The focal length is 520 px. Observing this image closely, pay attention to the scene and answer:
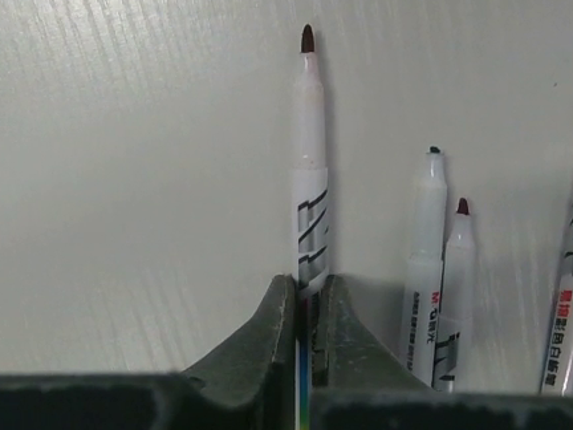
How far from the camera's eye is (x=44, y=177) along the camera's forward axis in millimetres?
150

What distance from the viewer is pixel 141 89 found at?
0.142 meters

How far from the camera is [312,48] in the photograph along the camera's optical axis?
13.2cm

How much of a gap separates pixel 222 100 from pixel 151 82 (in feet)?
0.062

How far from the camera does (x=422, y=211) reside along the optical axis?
0.454 feet

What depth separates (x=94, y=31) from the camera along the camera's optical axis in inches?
5.51

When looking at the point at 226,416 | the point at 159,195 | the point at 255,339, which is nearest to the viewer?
the point at 226,416

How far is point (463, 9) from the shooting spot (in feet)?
0.419

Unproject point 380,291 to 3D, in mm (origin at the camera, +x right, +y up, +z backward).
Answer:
(27, -22, -146)

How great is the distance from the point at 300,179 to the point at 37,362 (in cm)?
10.0

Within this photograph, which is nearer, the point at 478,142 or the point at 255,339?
the point at 255,339

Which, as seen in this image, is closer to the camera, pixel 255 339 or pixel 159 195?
pixel 255 339

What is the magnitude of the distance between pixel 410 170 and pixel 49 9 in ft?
0.336

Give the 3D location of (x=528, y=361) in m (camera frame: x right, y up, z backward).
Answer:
(0.071, -0.043, -0.146)

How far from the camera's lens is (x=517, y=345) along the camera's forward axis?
0.476 feet

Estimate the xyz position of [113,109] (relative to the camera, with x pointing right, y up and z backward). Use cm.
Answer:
(-4.6, 2.8, -14.4)

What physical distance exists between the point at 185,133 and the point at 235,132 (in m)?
0.014

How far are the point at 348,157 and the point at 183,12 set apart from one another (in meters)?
0.056

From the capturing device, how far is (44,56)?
0.143 meters

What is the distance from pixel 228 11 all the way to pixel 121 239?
6.9 centimetres

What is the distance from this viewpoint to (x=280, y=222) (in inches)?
5.72

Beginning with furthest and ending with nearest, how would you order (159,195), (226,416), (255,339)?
(159,195)
(255,339)
(226,416)
